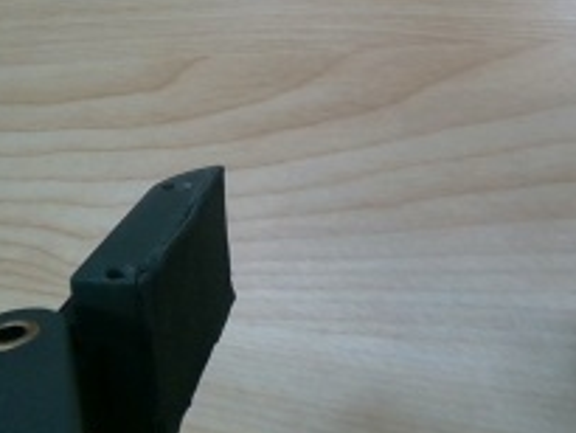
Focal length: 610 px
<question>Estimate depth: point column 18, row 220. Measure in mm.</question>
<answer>197 millimeters, roughly.</answer>
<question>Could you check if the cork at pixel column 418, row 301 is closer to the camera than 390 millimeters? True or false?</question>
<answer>I don't see a cork.</answer>
